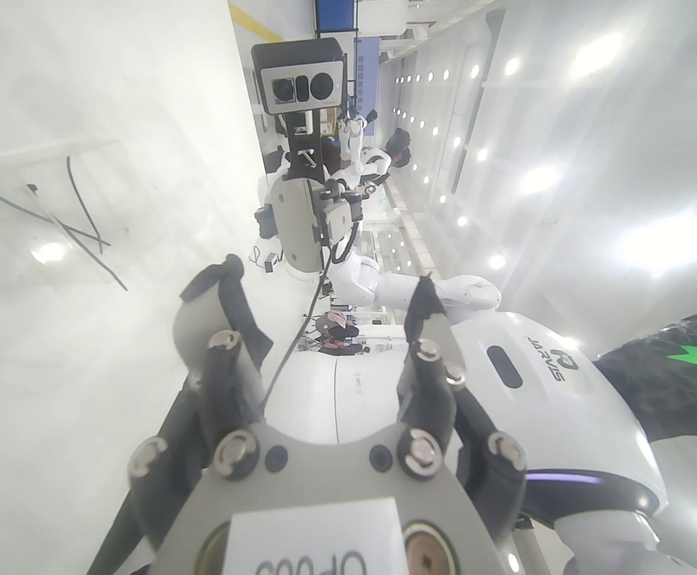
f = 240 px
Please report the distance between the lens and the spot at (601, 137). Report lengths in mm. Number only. 3039
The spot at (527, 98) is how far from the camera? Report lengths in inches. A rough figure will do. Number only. 149
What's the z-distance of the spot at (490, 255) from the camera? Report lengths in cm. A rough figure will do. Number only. 466
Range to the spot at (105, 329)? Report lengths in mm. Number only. 244
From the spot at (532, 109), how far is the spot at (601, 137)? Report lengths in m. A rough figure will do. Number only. 1.15
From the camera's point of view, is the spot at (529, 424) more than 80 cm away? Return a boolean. False
